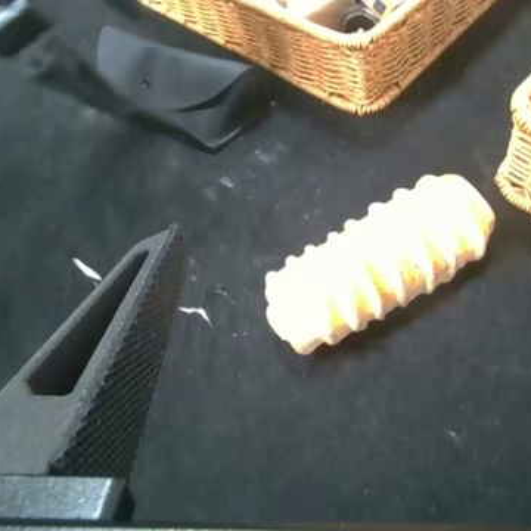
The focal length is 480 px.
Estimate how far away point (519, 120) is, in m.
0.265
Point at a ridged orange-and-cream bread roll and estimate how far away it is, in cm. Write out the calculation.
Pixel: (400, 251)
Edges: (269, 322), (485, 200)
Apparent size = sqrt((485 - 269)**2 + (322 - 200)**2) = 248 px
True size ~ 14.6 cm
Distance = focal length * true size / apparent size = 480 * 14.6 / 248 = 28.3 cm
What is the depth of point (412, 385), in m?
0.267
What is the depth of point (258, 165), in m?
0.367
